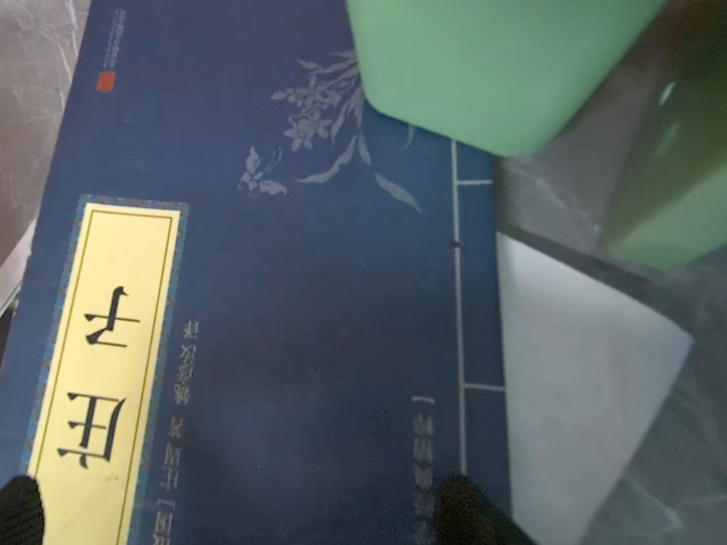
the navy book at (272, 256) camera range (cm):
13.7
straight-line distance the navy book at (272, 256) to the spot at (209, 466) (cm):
5.5
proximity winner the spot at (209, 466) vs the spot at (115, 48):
spot at (209, 466)
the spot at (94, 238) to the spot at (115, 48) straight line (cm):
6.5
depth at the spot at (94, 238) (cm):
13.1
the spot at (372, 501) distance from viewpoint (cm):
12.1
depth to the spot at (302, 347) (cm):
13.1
